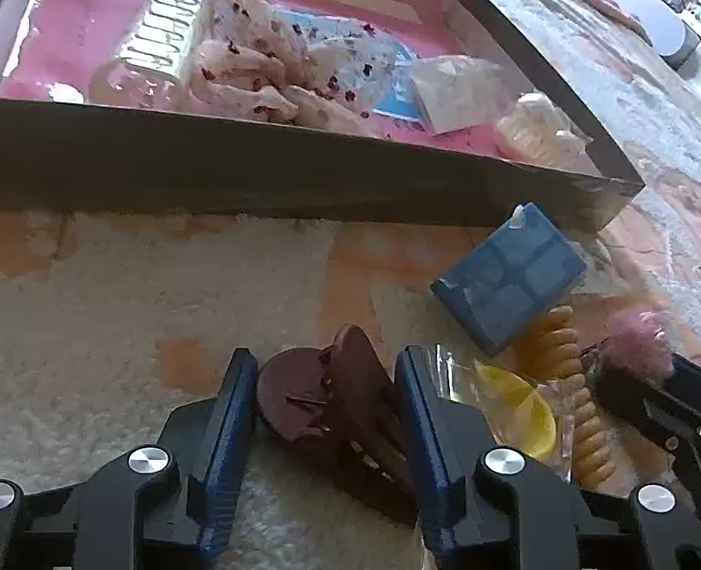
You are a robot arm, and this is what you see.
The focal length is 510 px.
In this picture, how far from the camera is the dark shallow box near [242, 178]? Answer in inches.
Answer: About 5.7 inches.
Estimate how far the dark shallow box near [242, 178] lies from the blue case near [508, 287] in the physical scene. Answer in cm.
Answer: About 8.6 centimetres.
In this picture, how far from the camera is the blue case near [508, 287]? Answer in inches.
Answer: About 6.0 inches.
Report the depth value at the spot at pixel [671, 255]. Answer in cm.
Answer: About 29.6 centimetres.
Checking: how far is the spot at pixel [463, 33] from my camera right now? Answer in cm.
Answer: About 34.7 centimetres.
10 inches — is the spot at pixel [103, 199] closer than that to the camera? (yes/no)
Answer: Yes.
